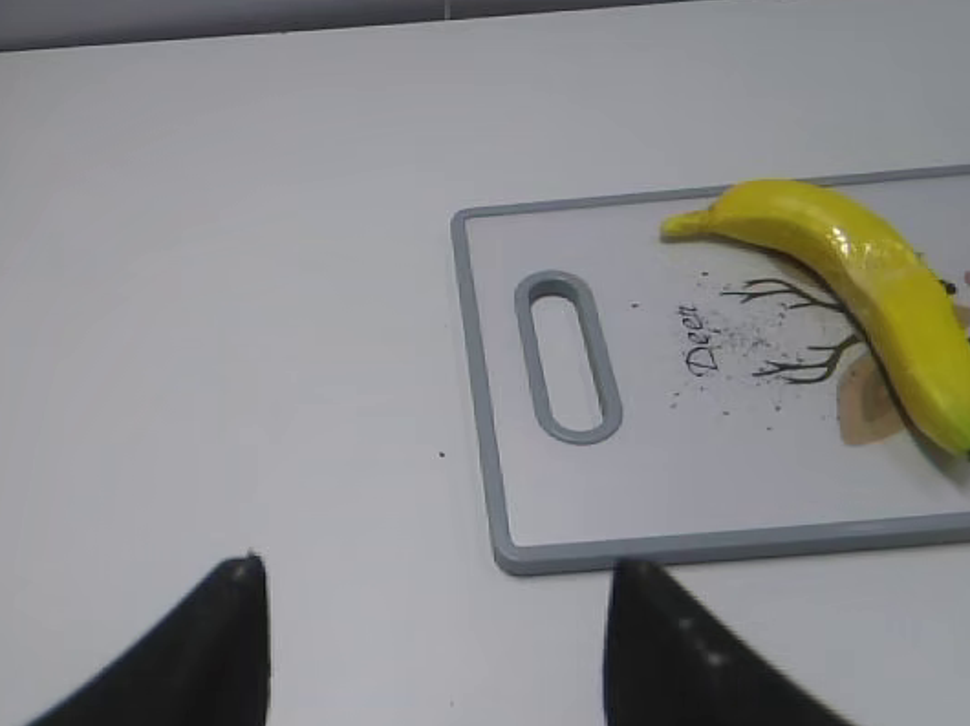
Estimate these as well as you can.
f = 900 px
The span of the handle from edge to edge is 1.5 inches.
